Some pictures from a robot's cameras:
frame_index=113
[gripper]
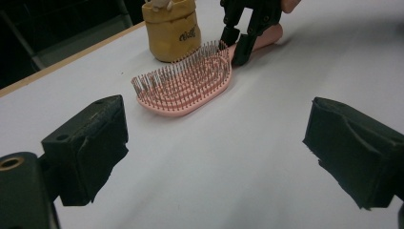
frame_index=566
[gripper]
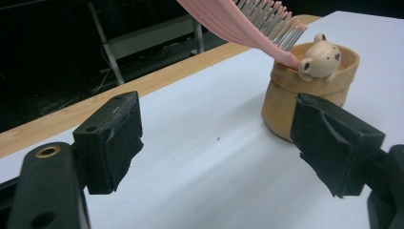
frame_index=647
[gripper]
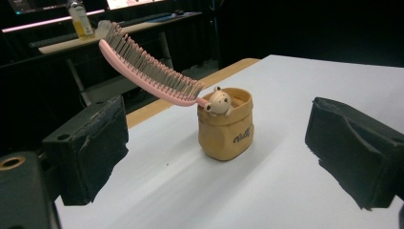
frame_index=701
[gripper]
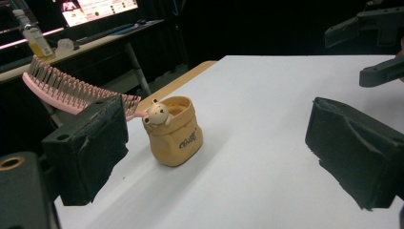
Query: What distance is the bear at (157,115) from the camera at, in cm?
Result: 25.9
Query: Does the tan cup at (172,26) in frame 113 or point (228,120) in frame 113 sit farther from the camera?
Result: tan cup at (172,26) in frame 113
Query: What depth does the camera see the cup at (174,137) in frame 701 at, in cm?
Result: 28.6
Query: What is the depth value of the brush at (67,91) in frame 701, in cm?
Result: 21.0
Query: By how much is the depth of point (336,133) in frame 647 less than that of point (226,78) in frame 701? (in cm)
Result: 46.5
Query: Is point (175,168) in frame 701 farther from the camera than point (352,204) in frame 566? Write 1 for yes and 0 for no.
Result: 1
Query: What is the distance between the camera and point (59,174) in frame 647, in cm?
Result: 6.6
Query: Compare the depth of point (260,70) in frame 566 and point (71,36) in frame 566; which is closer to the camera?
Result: point (260,70) in frame 566
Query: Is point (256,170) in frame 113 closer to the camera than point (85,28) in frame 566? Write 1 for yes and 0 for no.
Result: 1
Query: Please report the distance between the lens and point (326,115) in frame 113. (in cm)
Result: 7.9
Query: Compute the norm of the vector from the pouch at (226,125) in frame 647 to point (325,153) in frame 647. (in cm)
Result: 18.1
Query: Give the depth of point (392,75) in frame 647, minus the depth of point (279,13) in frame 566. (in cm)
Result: 30.0
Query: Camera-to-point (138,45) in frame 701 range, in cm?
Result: 222.0
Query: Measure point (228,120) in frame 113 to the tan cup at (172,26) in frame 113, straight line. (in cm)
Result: 16.3
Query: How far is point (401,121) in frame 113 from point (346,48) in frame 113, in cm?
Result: 13.8
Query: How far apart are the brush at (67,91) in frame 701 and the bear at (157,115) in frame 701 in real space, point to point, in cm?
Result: 9.9
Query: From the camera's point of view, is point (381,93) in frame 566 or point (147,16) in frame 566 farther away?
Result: point (147,16) in frame 566
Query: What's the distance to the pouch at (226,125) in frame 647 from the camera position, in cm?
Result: 26.4
